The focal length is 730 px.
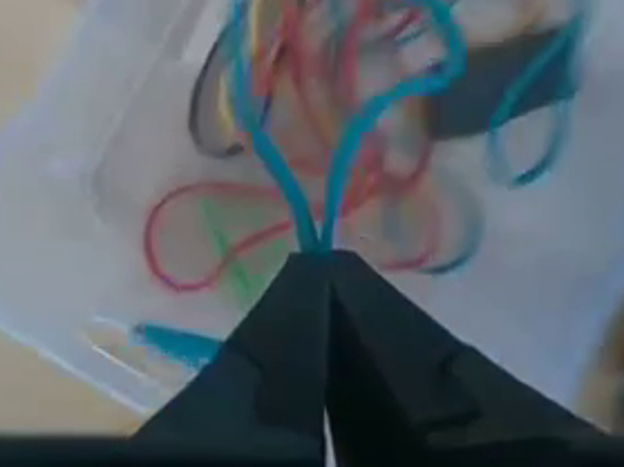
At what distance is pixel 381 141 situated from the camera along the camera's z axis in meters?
0.230

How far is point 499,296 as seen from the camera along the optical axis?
0.238m

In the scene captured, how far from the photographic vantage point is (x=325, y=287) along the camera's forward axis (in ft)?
0.297

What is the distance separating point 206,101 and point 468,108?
3.25 inches

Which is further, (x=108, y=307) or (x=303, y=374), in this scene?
(x=108, y=307)

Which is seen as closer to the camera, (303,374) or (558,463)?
(558,463)

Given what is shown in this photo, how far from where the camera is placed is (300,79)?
227 millimetres

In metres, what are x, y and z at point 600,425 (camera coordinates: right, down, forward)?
(0.090, 0.060, 0.241)

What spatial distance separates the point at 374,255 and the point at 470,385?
16.8 centimetres

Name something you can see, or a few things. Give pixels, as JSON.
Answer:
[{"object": "blue rubber band", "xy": [338, 41]}]

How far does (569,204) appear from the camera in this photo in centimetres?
23.7

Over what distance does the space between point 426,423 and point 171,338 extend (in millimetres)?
187

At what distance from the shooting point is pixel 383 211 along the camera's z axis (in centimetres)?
23.4

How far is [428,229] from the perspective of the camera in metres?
0.236

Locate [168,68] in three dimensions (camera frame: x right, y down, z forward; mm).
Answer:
(-46, -54, 230)

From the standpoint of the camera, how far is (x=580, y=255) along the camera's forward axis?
0.238 m

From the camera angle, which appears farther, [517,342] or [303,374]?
[517,342]

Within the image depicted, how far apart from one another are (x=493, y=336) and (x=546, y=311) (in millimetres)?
18
